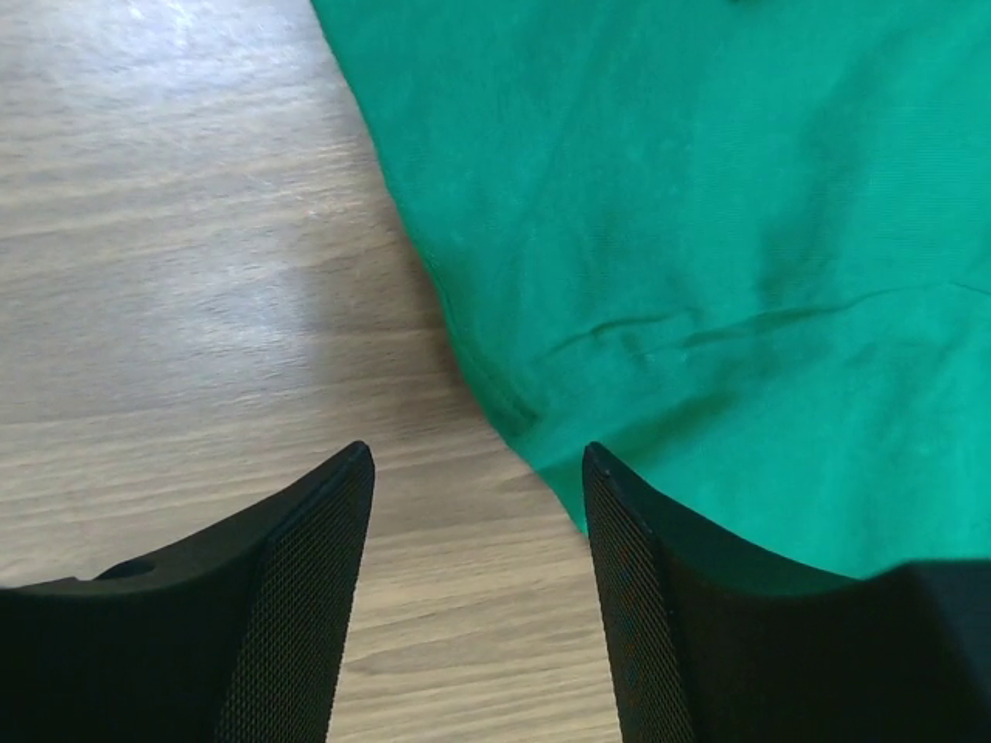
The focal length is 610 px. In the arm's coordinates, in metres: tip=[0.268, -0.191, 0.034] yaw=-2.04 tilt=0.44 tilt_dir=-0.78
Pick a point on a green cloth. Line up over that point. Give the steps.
Green cloth: pixel (697, 220)
Where the gripper would land: (465, 411)
Offset right in the image ≈ 0.059 m
Offset up in the image ≈ 0.051 m
Image right, in the arm's axes = (cos(yaw), sin(yaw)) = (cos(-2.04), sin(-2.04)) = (-0.452, -0.892)
Image up, in the arm's axes = (-sin(yaw), cos(yaw)) = (0.892, -0.452)
Move = offset right × image right + offset up × image up = 0.059 × (-0.452, -0.892) + 0.051 × (0.892, -0.452) = (0.019, -0.076) m
Target = tip + move = (0.268, -0.191) + (0.019, -0.076) = (0.287, -0.267) m
Distance to move = √(0.019² + (-0.076)²) = 0.078 m
Lined up before the move (within 0.02 m)? 0.078 ≥ 0.02, so no
